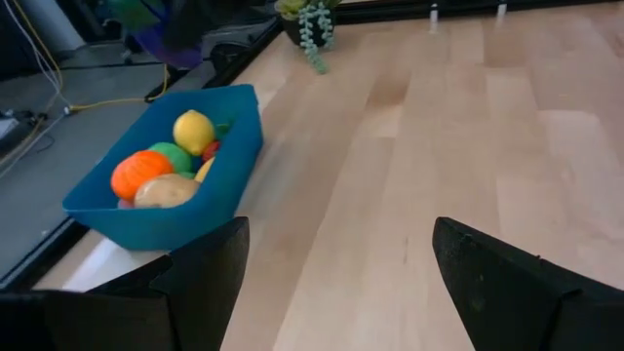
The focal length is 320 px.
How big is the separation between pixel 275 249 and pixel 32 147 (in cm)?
307.7

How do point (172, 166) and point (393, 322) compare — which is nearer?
point (393, 322)

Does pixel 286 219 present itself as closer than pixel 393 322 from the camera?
No

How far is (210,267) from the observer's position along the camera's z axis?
7.6 centimetres

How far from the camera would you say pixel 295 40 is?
55.9 centimetres

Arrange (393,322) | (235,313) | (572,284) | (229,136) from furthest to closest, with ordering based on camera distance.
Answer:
(229,136)
(235,313)
(393,322)
(572,284)

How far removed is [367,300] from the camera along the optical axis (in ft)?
0.716

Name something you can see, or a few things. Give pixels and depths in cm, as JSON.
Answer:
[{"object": "tan potato", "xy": [168, 190], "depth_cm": 24.9}, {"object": "lemon", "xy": [193, 131], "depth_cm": 34.1}]

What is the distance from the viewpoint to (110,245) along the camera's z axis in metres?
0.305

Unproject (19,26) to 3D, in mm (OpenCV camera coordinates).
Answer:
(-3166, -1631, 3367)

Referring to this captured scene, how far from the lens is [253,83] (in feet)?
1.679

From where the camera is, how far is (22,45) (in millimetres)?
3452

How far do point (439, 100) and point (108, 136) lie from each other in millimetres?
2592

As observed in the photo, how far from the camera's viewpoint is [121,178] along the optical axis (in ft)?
0.900

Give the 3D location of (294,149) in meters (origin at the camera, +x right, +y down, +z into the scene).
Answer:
(-0.023, -0.033, 0.361)

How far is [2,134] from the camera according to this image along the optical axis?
2406 mm

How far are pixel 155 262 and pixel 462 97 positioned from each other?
1.273ft

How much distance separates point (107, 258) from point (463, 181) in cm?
33.5
